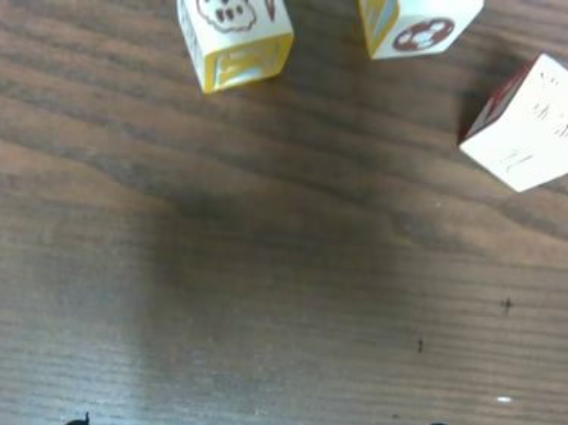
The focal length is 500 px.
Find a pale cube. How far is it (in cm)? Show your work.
Position in the image: (411, 28)
Opposite edges: (364, 29), (463, 29)
Span in pixels = 463 - 364 = 99 px
Actual span ≈ 3.5 cm
Distance from the camera = focal length · actual span / span in pixels = 500 · 3.5 / 99 = 17.7 cm
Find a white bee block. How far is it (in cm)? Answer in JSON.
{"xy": [544, 115], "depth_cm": 16.3}
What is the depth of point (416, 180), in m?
0.19
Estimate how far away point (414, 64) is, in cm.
19.1
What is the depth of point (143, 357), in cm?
17.0
